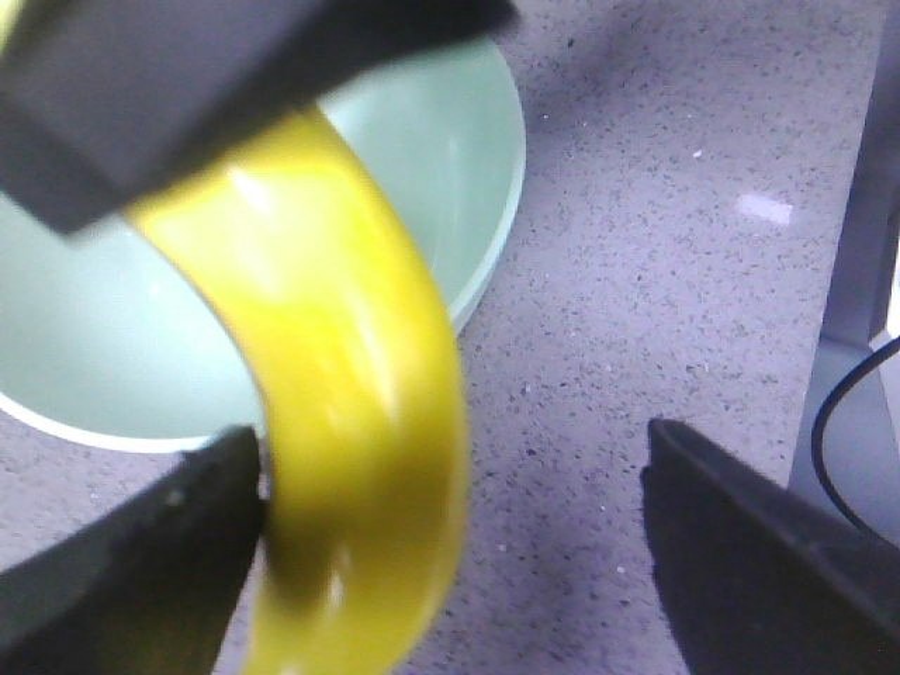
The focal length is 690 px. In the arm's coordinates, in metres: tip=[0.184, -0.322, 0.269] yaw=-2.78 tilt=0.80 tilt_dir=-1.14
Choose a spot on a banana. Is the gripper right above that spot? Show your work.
Banana: at (352, 394)
Where the gripper would land: (448, 506)
Error right in the image ~ -0.012 m
Error up in the image ~ 0.010 m
Image right, in the arm's axes = (cos(yaw), sin(yaw)) = (cos(-2.78), sin(-2.78)) = (-0.935, -0.354)
Image up, in the arm's axes = (-sin(yaw), cos(yaw)) = (0.354, -0.935)
Move = error right * image right + error up * image up = -0.012 * (-0.935, -0.354) + 0.010 * (0.354, -0.935) = (0.015, -0.005) m
Target = tip + move = (0.184, -0.322) + (0.015, -0.005) = (0.199, -0.327) m
Length of the move = sqrt(0.015**2 + (-0.005)**2) = 0.016 m
Lined up (within 0.02 m)? 0.016 < 0.02, so yes
